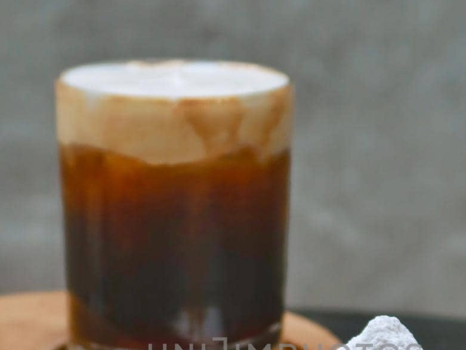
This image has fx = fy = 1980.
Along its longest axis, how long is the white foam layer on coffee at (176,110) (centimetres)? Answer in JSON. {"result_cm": 7.7}
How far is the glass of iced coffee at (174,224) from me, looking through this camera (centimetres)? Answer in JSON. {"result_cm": 65.7}
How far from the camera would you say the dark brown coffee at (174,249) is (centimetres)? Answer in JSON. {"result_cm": 65.8}
